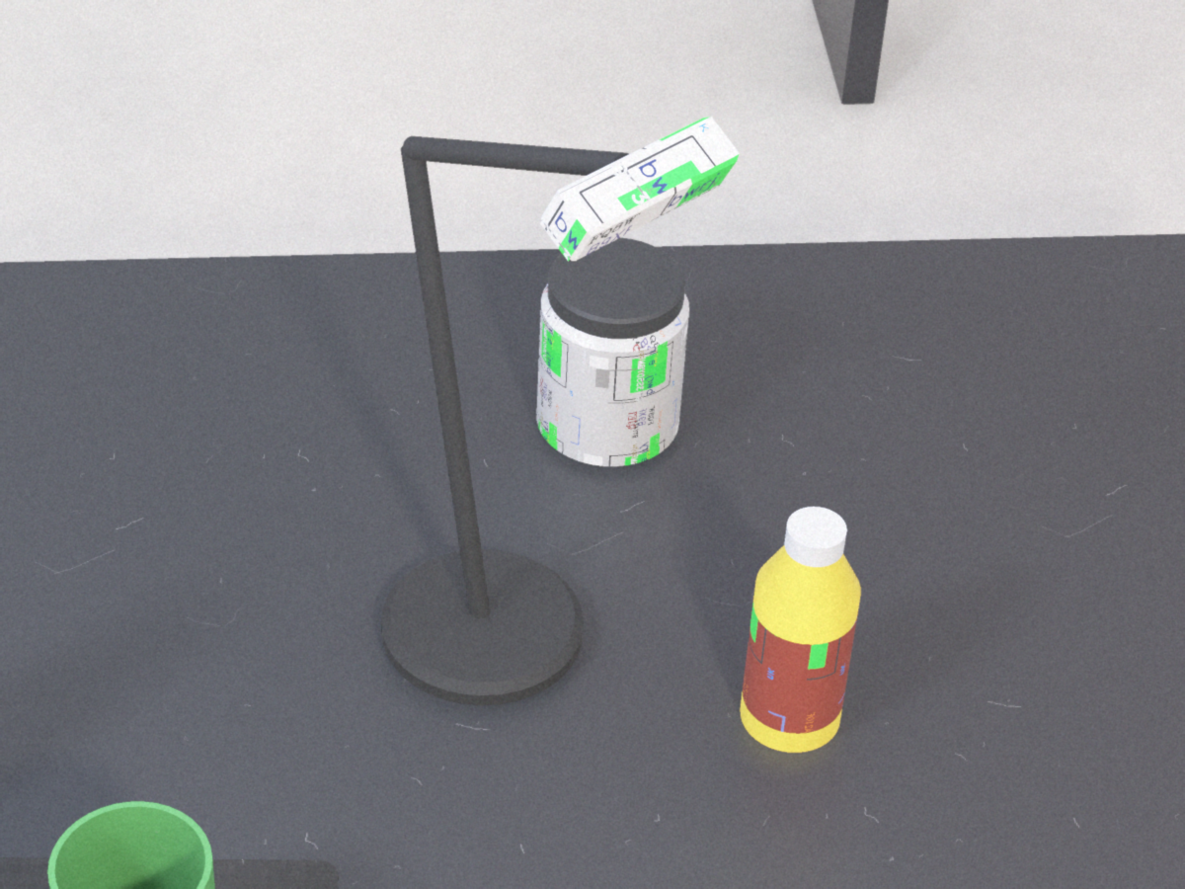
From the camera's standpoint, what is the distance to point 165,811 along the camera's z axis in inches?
46.66

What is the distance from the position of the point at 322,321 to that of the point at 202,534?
0.200 metres

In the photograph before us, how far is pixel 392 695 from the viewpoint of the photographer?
4.587 feet

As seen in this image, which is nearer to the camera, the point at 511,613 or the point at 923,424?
the point at 511,613

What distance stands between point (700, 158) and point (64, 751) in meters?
0.485

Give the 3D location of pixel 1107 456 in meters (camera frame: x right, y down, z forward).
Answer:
(0.310, 0.007, 1.566)

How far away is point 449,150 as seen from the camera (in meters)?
1.231

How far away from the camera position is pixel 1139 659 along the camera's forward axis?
1443mm

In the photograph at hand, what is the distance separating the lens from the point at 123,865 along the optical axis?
47.73 inches

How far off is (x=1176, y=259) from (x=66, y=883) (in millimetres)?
879

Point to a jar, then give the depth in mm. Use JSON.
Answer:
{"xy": [612, 354], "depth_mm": 1473}

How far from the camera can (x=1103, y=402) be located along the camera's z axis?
63.09 inches

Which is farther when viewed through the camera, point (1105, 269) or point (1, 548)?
point (1105, 269)

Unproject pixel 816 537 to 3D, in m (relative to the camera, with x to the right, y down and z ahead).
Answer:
(0.112, 0.047, 1.301)

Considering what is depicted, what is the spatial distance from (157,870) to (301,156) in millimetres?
1661

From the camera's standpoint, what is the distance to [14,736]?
1.365 meters

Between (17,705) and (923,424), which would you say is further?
(923,424)

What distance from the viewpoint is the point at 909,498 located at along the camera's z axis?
1531 mm
